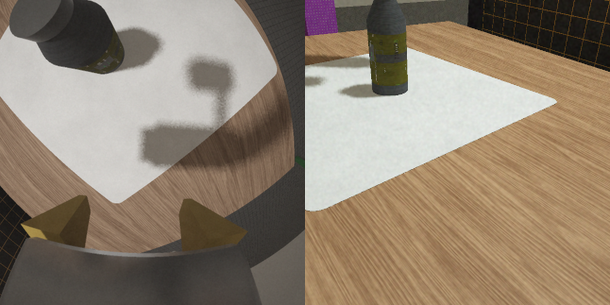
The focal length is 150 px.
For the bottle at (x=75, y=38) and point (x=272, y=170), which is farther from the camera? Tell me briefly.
Point (x=272, y=170), I'd say.

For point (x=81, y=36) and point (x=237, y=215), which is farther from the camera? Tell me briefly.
Point (x=237, y=215), I'd say.

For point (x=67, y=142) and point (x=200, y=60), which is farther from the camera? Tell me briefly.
Point (x=67, y=142), I'd say.

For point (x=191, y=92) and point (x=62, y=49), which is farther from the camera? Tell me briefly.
Point (x=191, y=92), I'd say.

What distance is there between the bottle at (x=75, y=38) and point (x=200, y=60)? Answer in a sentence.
It's about 16.3 cm.

